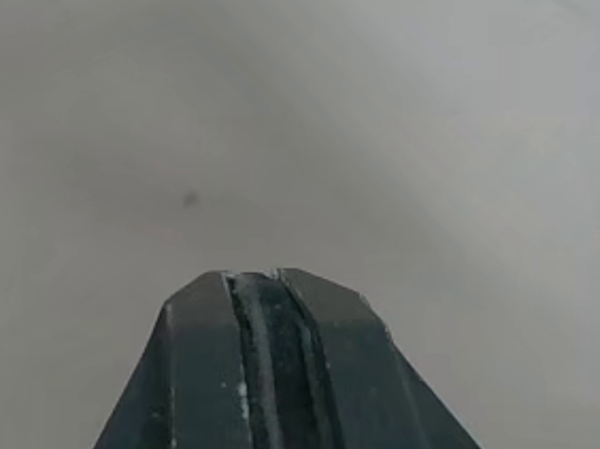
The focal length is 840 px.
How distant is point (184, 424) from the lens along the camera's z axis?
0.212 feet

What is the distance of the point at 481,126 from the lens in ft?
0.78

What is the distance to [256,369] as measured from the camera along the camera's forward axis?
72 millimetres

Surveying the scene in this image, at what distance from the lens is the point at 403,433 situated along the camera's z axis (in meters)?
0.07

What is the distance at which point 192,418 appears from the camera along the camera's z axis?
0.07 m

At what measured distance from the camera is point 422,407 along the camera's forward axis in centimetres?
7.2

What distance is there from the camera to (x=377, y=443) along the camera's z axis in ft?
0.21

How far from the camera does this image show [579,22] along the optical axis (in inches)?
10.36

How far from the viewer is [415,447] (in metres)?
0.07

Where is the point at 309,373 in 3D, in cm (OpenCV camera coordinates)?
(0.1, 1.3, 7.2)

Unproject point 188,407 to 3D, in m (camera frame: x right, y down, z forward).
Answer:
(-0.009, 0.015, 0.066)

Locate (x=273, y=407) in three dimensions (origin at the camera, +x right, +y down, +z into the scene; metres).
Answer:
(-0.002, 0.015, 0.068)
